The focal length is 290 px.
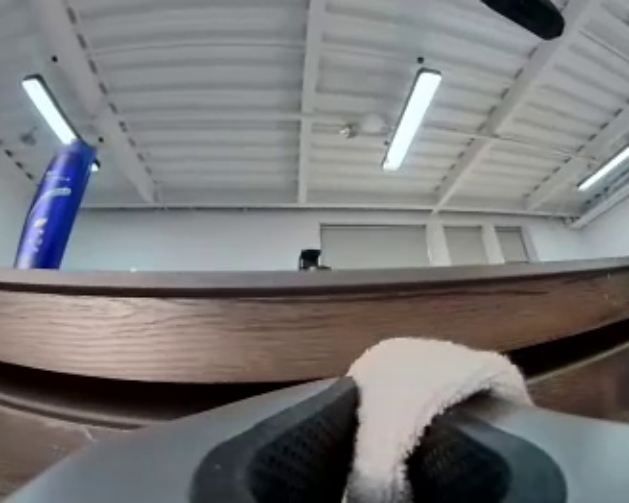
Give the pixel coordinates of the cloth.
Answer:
(399, 423)

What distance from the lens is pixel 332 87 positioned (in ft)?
7.844

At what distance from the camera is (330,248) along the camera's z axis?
3969 millimetres

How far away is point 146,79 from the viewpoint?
7.324 ft

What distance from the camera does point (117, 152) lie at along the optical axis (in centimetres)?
278.2

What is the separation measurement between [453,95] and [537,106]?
3.508ft

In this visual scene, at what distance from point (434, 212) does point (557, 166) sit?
2.062m

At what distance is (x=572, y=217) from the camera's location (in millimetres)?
3971

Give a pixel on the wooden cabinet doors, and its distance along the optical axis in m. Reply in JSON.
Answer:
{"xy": [139, 363], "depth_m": 0.163}

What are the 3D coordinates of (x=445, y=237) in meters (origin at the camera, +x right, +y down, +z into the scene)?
(1.999, -0.212, 4.106)

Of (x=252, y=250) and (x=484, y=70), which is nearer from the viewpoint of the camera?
(x=484, y=70)

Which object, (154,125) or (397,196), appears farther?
(397,196)

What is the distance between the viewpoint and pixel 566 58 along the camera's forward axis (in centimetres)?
174.0

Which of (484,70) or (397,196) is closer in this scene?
(484,70)

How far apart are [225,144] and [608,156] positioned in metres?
5.112

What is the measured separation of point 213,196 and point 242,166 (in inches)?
26.56

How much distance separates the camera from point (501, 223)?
4.164 meters

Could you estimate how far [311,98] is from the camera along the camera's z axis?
235.0 centimetres

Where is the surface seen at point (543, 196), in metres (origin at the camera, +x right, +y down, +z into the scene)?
(3.629, -0.862, 3.667)
